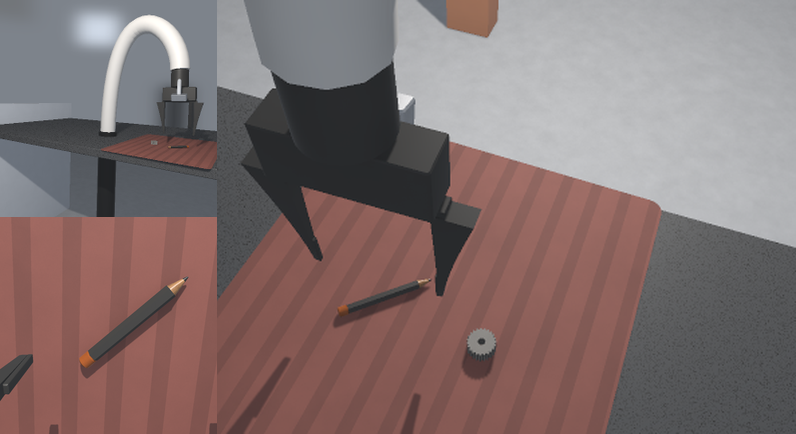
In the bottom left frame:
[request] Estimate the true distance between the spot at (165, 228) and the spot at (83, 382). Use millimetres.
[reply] 113 millimetres
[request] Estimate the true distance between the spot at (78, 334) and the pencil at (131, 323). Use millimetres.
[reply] 37 millimetres
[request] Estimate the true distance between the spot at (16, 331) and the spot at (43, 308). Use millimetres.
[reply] 25 millimetres
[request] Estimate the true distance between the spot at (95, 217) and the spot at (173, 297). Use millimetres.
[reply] 67 millimetres
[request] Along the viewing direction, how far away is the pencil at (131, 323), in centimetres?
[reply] 17.0 centimetres
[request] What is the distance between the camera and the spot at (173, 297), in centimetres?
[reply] 16.7 centimetres
